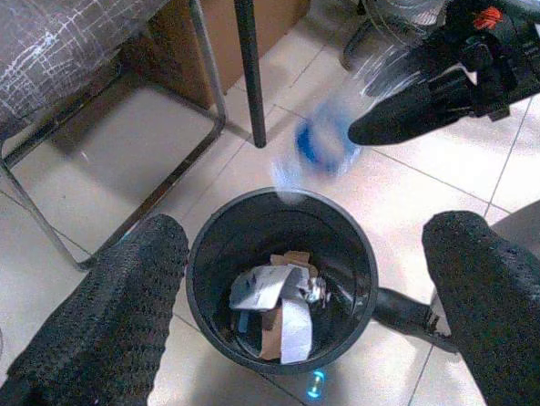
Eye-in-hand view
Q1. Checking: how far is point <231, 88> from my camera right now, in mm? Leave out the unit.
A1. 1001

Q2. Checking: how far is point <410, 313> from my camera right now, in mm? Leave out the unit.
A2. 666

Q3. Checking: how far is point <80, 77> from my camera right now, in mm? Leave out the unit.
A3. 513

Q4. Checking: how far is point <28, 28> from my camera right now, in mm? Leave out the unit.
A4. 481

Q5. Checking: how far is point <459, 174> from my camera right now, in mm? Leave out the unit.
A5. 862

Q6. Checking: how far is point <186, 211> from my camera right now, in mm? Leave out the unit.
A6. 835

